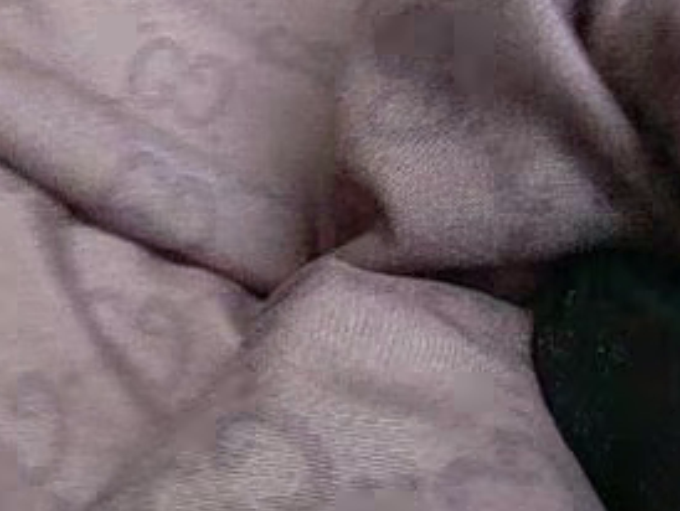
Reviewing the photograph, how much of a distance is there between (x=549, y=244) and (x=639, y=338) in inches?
0.46

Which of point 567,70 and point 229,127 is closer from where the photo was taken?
point 567,70

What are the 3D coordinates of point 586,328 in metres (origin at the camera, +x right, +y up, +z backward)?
(0.021, -0.006, -0.093)

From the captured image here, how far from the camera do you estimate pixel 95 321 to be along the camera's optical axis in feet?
0.33

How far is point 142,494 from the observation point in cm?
8.0

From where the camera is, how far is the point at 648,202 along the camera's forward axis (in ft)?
0.29

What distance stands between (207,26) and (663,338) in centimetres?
7.5

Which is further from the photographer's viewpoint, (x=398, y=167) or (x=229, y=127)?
(x=229, y=127)

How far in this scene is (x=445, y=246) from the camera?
0.10m

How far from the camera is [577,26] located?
3.44 inches

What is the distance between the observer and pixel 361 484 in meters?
0.08

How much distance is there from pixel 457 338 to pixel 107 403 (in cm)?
3.4

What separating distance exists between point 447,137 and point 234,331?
3.1 centimetres

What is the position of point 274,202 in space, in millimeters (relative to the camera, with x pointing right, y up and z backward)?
(-8, 6, -118)

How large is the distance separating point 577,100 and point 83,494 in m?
0.05

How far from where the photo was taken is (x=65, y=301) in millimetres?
102

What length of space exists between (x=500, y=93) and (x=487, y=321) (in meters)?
0.02

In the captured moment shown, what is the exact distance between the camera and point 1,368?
3.69 inches

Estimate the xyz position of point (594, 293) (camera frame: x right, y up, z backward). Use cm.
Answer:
(2.2, -0.3, -9.2)

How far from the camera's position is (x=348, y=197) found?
0.11 meters

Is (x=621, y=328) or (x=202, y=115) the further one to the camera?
(x=202, y=115)
